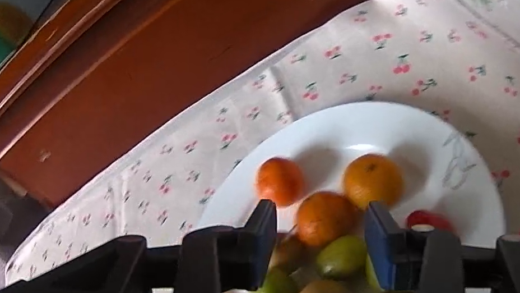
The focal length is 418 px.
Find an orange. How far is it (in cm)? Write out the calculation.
Position in the image: (325, 218)
Edges: (296, 232), (349, 202)
Span in pixels = √((349 - 296)² + (232 - 202)²) = 61 px
Actual span ≈ 3.5 cm
Distance = focal length × actual span / span in pixels = 418 × 3.5 / 61 = 24.0 cm
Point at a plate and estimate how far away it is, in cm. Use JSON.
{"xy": [435, 139], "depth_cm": 24.0}
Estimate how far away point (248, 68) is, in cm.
38.4
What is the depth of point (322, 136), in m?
0.288
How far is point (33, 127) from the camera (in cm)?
34.2
